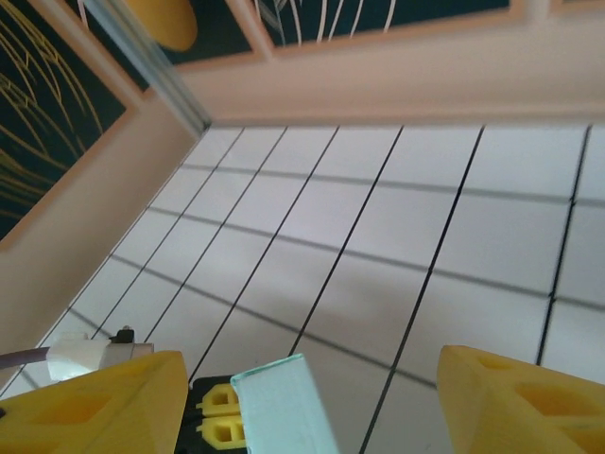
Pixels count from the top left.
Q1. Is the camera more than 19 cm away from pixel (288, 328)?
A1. Yes

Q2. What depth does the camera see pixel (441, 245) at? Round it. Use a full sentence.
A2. The camera sees pixel (441, 245) at a depth of 37 cm.

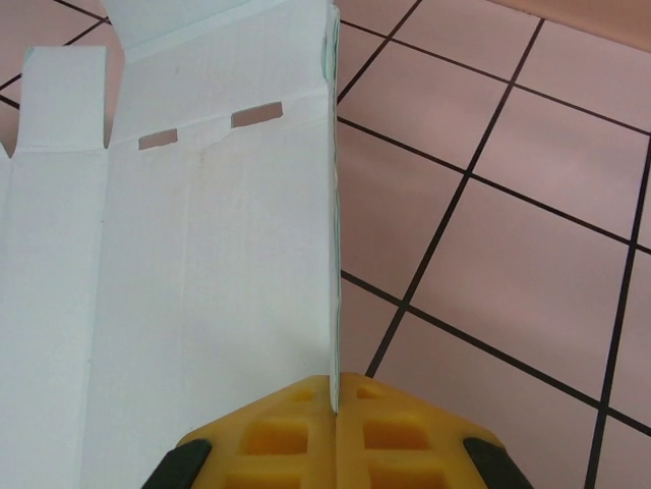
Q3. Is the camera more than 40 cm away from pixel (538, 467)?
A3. No

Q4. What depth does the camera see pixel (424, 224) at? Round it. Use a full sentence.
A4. The camera sees pixel (424, 224) at a depth of 23 cm.

